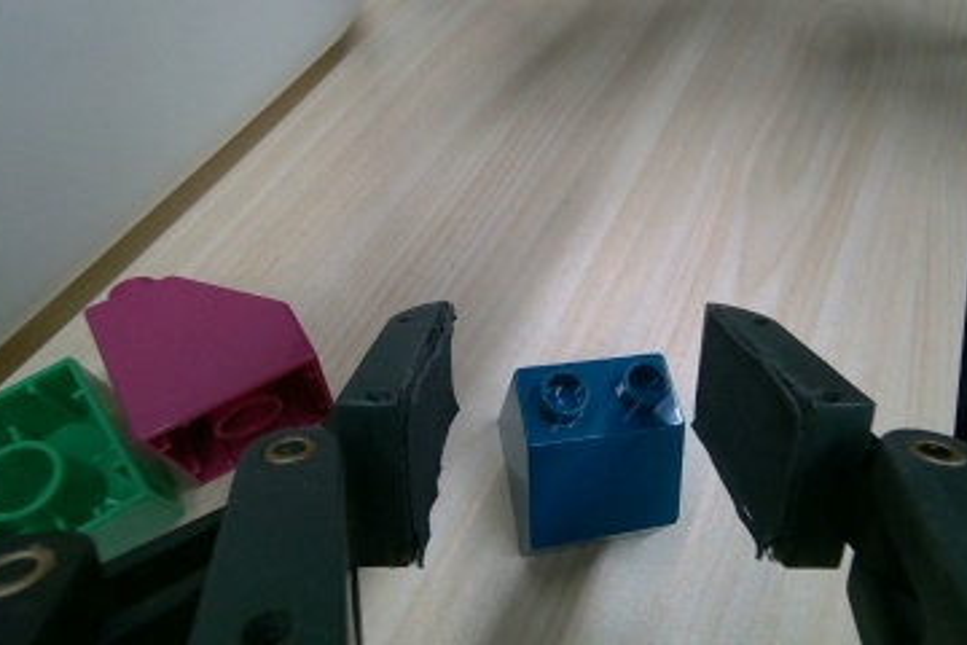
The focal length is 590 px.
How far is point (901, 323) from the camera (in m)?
0.171
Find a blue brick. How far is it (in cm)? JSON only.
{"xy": [600, 450], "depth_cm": 11.1}
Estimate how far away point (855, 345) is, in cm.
16.4
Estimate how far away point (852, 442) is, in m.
0.071
